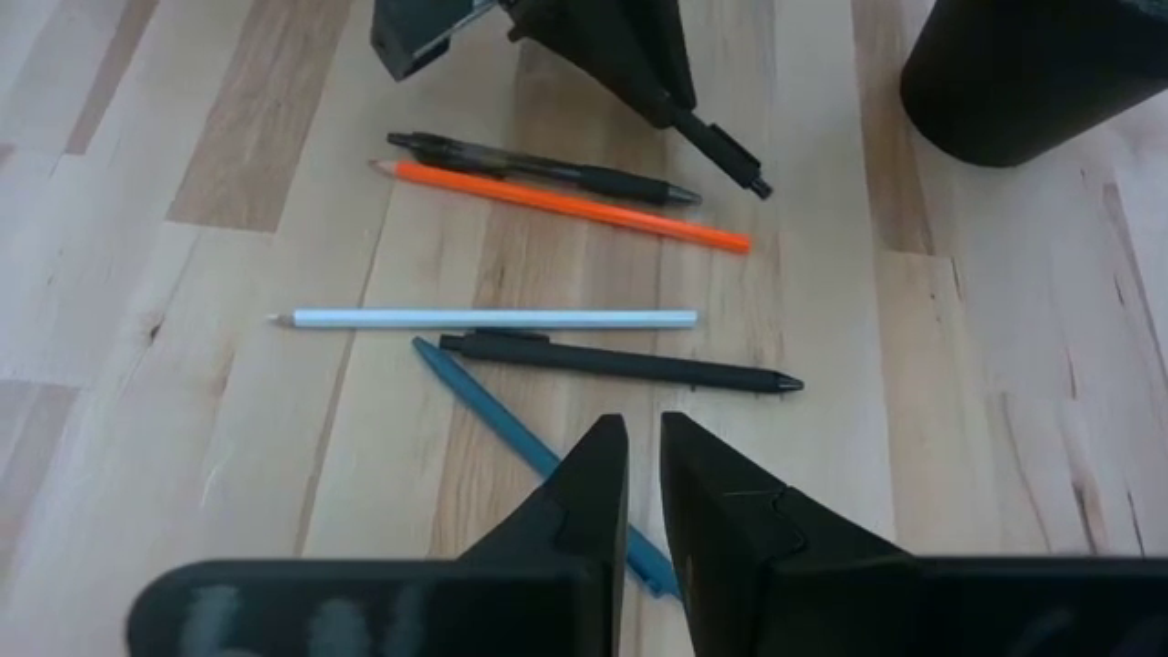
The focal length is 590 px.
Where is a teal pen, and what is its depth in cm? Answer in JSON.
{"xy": [502, 422], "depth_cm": 22.5}
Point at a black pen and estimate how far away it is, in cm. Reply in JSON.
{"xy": [541, 170], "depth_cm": 26.8}
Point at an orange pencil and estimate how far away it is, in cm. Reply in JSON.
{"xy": [584, 203], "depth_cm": 26.3}
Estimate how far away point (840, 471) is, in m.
0.235
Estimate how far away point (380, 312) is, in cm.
23.7
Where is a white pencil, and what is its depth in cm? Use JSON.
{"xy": [493, 320], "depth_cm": 24.1}
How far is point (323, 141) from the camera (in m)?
0.268
